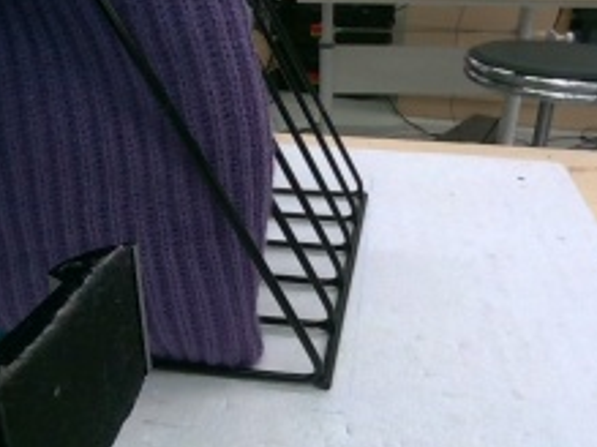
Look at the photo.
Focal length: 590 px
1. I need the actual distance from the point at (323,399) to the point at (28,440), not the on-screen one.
about 14.5 centimetres
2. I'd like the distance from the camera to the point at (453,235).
about 30.4 centimetres
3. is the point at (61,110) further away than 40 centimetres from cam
no
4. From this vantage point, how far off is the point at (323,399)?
about 20.1 centimetres
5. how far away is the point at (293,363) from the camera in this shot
about 21.7 centimetres
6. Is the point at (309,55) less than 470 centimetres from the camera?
yes
